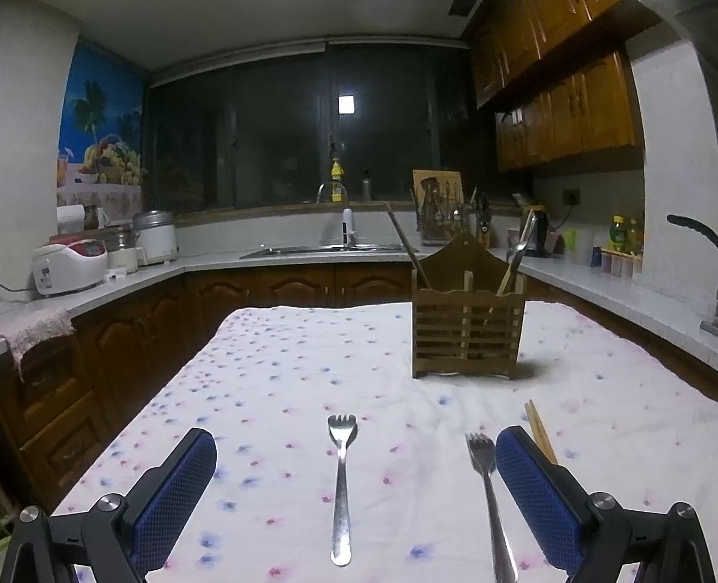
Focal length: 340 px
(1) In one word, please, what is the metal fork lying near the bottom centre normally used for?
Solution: Eating
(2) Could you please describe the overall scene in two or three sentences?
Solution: This is a kitchen with wooden cabinets, pale countertops and a wide dark window along the back. In the foreground, a white cloth with small pink and blue markings covers a table, where some cutlery and a slatted wooden holder rest. Two gripper fingers with blue pads reach in from the bottom corners.
(3) Is the point at 467,330 nearer than 0.95 m to the camera or not?
Solution: Yes
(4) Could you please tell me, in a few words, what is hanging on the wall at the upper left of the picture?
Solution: A colourful picture with a palm tree
